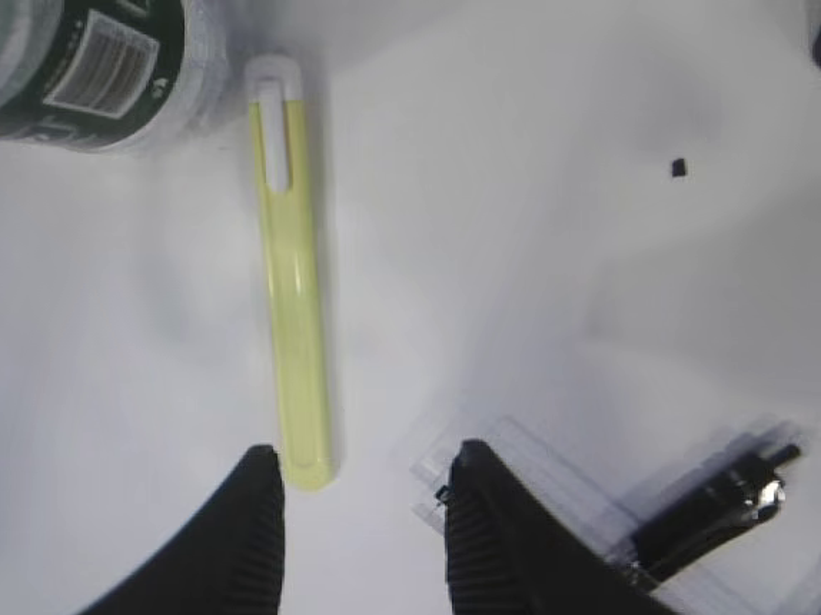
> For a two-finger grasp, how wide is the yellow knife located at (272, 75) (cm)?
1.4 cm
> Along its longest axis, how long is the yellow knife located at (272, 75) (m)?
0.129 m
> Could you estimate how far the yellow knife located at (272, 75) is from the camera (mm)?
199 mm
